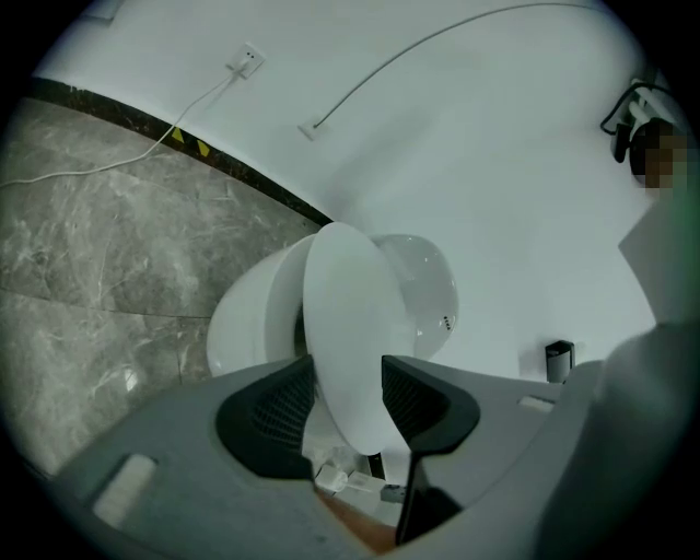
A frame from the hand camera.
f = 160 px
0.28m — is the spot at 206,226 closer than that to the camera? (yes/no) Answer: no
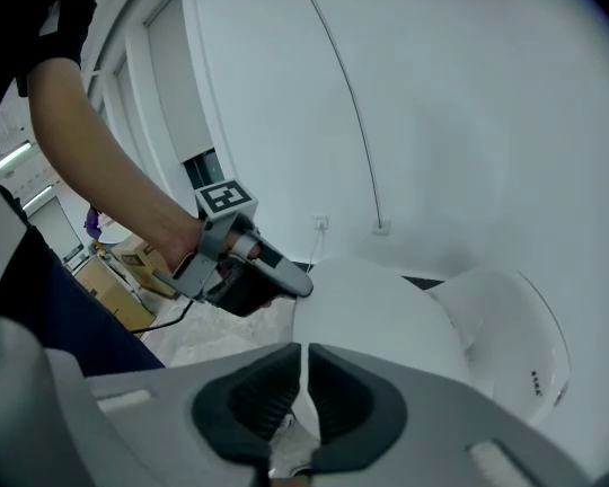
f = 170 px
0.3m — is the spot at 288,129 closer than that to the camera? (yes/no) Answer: no
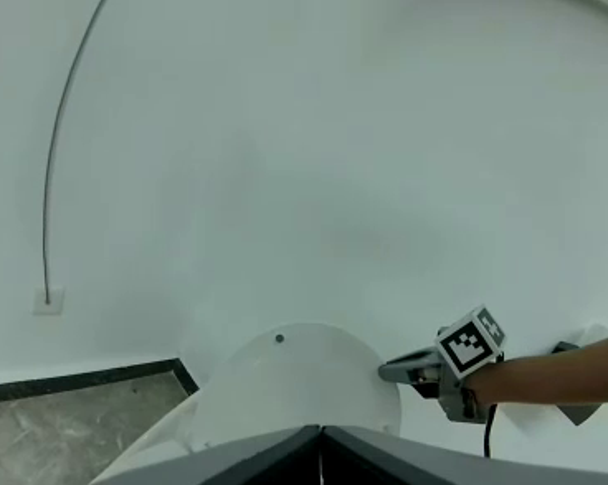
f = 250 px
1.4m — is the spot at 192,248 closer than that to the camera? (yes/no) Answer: yes
